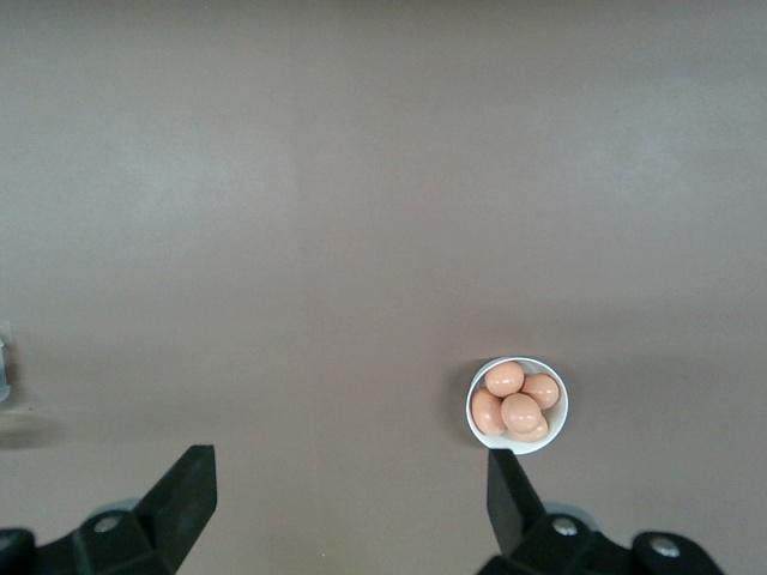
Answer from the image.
The estimated distance from the egg at column 505, row 380 to the white bowl at column 531, row 365 is 4.6 centimeters.
The width across the egg at column 505, row 380 works out to 4.6 centimeters.
The distance from the camera to the egg at column 505, row 380 is 53.0 centimeters.
